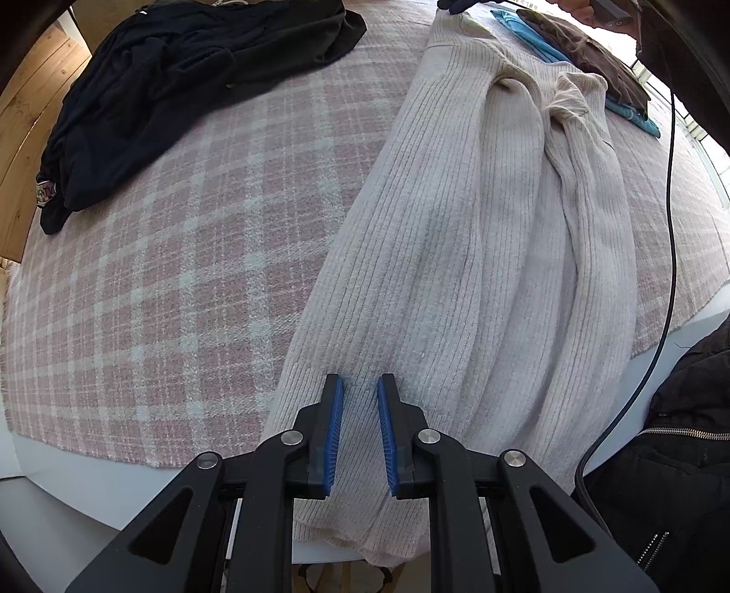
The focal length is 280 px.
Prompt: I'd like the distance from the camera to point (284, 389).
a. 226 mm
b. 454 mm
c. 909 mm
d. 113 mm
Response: d

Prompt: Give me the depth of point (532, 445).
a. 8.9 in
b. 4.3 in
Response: b

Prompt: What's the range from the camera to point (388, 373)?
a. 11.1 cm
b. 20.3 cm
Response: a

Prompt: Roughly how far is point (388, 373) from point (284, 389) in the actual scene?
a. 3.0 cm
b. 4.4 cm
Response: b

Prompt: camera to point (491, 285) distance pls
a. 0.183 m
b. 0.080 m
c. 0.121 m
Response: c

